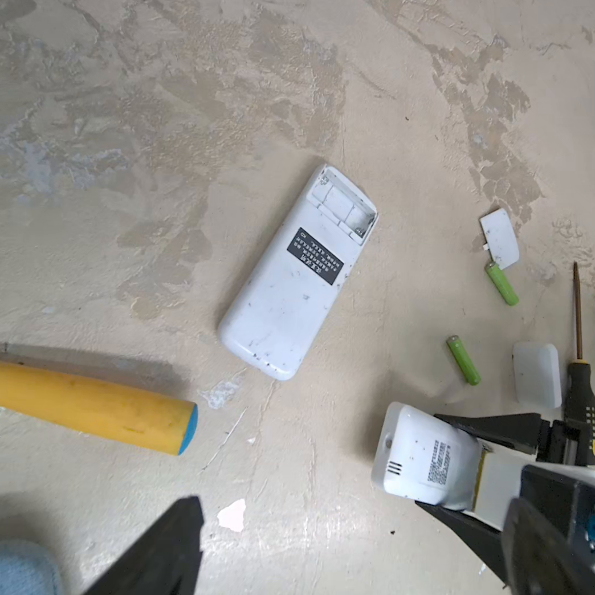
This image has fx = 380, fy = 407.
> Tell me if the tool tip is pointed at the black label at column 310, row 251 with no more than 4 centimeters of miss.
yes
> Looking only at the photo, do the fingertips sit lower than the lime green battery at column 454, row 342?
yes
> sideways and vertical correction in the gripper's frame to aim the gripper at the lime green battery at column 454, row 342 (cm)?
8.8 centimeters right, then 8.1 centimeters down
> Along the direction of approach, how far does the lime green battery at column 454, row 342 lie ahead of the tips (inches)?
8.0 inches
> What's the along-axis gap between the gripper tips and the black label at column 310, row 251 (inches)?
6.7 inches
